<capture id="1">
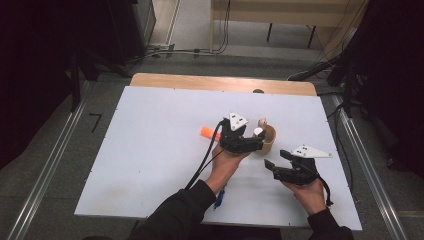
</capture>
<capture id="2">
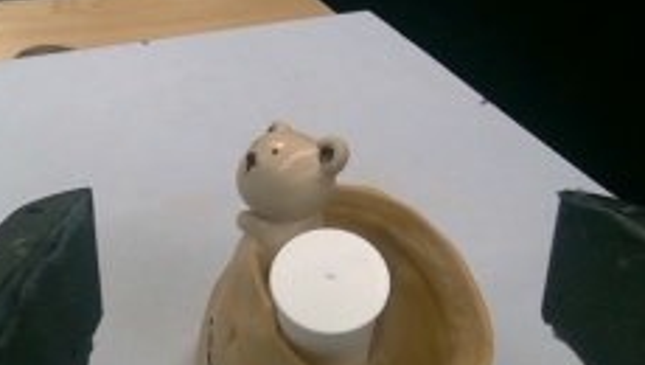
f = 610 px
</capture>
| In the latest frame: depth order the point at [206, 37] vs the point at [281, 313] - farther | point at [206, 37] |
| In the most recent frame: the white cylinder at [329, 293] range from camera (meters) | 0.14 |
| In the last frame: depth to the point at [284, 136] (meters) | 0.16 |
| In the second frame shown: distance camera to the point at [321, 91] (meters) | 0.39 |
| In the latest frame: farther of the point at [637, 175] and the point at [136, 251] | point at [637, 175] |
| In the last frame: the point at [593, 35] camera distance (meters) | 0.95 |
